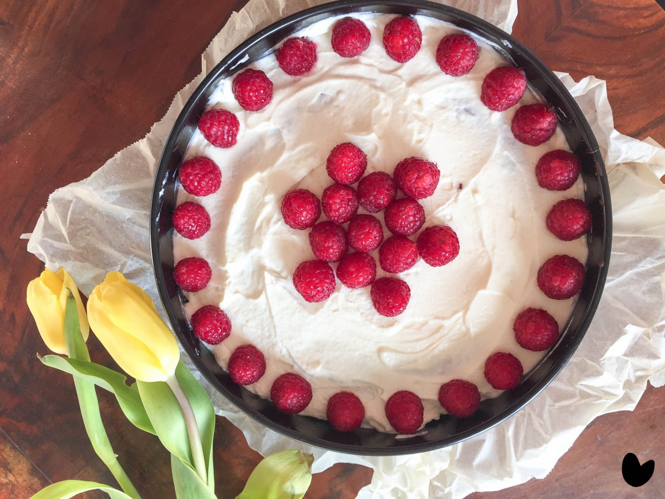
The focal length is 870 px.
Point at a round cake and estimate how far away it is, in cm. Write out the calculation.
Location: (380, 223)
Edge pixels: (320, 416), (439, 23)
Size in pixels = sqrt((439 - 320)^2 + (416 - 23)^2) = 411 px
Actual size ≈ 22.4 cm
Distance = focal length * actual size / size in pixels = 870 * 22.4 / 411 = 47.4 cm
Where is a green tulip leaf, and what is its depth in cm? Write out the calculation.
Location: (201, 415)
Edge pixels: (181, 360), (214, 488)
Size in pixels = sqrt((214 - 181)^2 + (488 - 360)^2) = 132 px
Actual size ≈ 7.2 cm
Distance = focal length * actual size / size in pixels = 870 * 7.2 / 132 = 47.5 cm
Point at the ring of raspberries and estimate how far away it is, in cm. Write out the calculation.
Location: (372, 229)
Edge pixels: (182, 235), (588, 209)
Size in pixels = sqrt((588 - 182)^2 + (235 - 209)^2) = 407 px
Actual size ≈ 21.9 cm
Distance = focal length * actual size / size in pixels = 870 * 21.9 / 407 = 46.8 cm
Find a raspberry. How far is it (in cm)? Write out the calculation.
Location: (534, 124)
Edge pixels: (513, 133), (556, 114)
Size in pixels = sqrt((556 - 513)^2 + (133 - 114)^2) = 47 px
Actual size ≈ 2.5 cm
Distance = focal length * actual size / size in pixels = 870 * 2.5 / 47 = 46.3 cm
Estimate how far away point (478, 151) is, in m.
0.474
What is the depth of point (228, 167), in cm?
48.3
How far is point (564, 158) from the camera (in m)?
0.464
